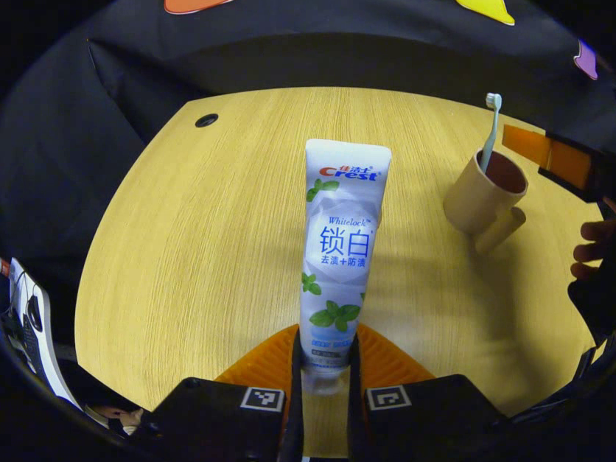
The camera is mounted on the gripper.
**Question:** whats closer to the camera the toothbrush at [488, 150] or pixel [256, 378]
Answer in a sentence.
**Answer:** From the camera's viewpoint, the closer of the toothbrush at [488, 150] and pixel [256, 378] is pixel [256, 378].

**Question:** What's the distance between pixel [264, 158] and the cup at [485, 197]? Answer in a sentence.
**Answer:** Between pixel [264, 158] and the cup at [485, 197], the distance is 29.5 centimetres.

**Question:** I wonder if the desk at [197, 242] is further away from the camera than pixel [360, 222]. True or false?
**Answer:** True.

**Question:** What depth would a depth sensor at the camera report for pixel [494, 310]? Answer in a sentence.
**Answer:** The camera is separated from pixel [494, 310] by 19.2 centimetres.

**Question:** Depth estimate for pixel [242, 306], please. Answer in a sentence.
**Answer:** Pixel [242, 306] sits 22.2 centimetres from the camera.

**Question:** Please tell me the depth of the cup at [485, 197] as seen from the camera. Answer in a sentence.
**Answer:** The camera is separated from the cup at [485, 197] by 18.7 centimetres.

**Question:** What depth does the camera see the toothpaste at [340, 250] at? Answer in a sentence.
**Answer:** The distance from the camera to the toothpaste at [340, 250] is 9.6 centimetres.

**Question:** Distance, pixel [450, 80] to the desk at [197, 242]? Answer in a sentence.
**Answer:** The distance of pixel [450, 80] from the desk at [197, 242] is about 65.7 centimetres.

